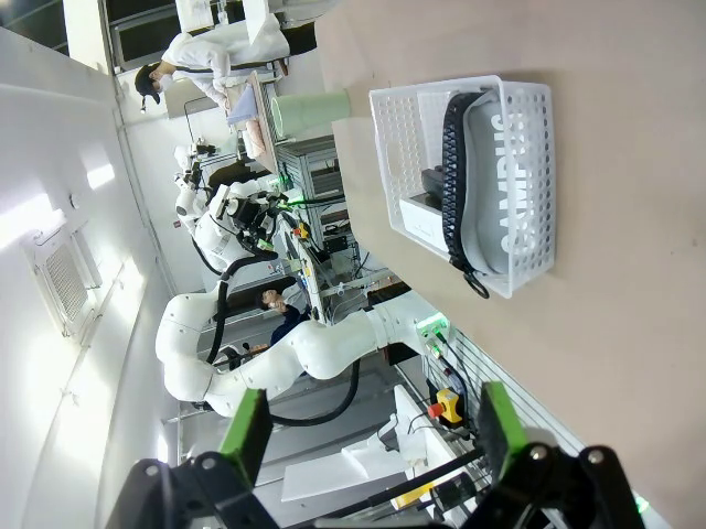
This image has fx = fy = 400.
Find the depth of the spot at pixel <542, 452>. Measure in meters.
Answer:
0.090 meters
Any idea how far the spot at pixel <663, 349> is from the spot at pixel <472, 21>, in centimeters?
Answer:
39.9 centimeters
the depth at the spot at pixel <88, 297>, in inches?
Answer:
110.0 inches
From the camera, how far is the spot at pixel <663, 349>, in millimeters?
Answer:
276 millimeters
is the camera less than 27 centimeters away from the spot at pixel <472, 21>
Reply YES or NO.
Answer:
NO
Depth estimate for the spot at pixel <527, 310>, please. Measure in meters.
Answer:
0.468 meters
